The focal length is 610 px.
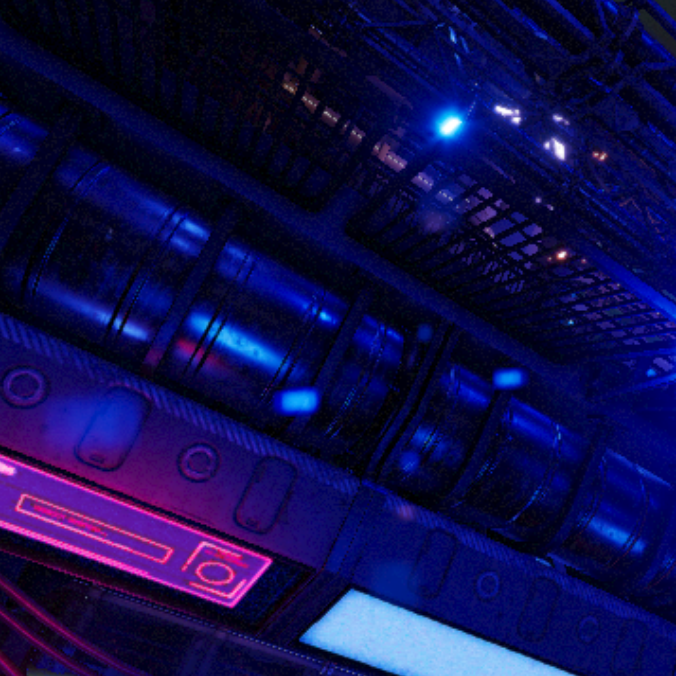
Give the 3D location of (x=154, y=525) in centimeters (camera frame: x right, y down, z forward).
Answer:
(-172, 182, 595)

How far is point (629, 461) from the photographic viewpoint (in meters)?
7.98

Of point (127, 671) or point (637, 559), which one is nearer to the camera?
point (127, 671)

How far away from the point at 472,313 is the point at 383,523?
2.47 meters

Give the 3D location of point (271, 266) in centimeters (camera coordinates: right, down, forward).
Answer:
(-65, -73, 662)

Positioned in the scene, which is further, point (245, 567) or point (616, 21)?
point (616, 21)

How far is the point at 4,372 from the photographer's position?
5.50 m

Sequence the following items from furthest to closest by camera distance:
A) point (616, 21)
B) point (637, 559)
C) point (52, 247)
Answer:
point (616, 21) > point (637, 559) > point (52, 247)

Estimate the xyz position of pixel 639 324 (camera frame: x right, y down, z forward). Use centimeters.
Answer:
(268, -11, 509)

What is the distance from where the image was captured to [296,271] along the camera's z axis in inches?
270

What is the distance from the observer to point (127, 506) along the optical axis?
19.1 ft

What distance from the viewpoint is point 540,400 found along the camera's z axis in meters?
7.91

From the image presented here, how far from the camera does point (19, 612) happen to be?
64.2 ft

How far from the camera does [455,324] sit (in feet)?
21.5

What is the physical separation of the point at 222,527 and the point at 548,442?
155 inches

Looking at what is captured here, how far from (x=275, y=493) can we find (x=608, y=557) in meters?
4.59

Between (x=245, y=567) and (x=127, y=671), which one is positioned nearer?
(x=245, y=567)

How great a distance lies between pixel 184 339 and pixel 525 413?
13.2ft

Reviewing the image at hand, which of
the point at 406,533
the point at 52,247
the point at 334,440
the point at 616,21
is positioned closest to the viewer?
the point at 52,247

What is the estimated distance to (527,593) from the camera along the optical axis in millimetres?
6586

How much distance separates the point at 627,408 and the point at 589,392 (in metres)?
0.66

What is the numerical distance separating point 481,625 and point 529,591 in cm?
70

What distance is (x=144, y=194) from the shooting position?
6354 mm
